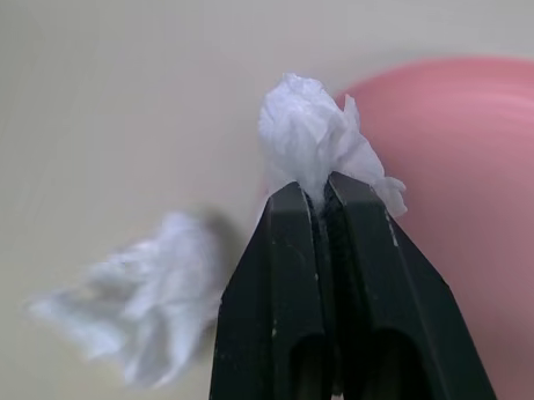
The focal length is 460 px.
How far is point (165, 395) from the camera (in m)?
0.140
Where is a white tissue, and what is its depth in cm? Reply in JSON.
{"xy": [143, 308], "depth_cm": 14.6}
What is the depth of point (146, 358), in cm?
14.1
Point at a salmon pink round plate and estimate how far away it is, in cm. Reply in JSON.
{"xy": [517, 155], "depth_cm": 19.9}
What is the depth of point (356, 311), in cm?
6.3
